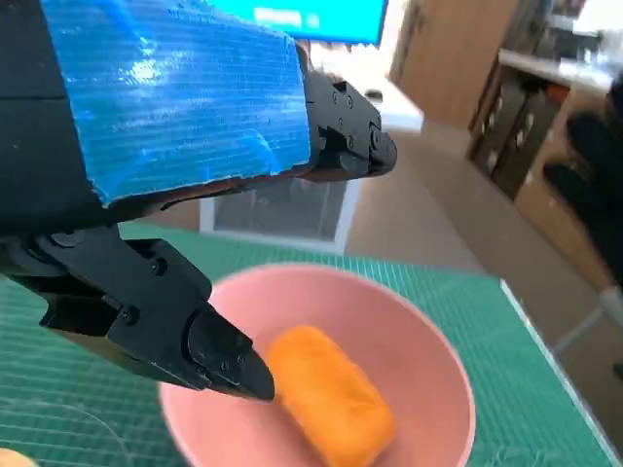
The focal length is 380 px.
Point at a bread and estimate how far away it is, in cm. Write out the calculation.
Position in the image: (332, 394)
Edge pixels: (296, 422), (361, 371)
Span in pixels = sqrt((361 - 296)**2 + (422 - 371)**2) = 83 px
Real span ~ 5.9 cm
Depth = focal length * real span / span in pixels = 380 * 5.9 / 83 = 27.0 cm
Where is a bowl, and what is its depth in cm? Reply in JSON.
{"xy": [428, 340], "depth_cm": 28.5}
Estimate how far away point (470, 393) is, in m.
0.242
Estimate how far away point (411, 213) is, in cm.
209.8
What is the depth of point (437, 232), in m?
1.978
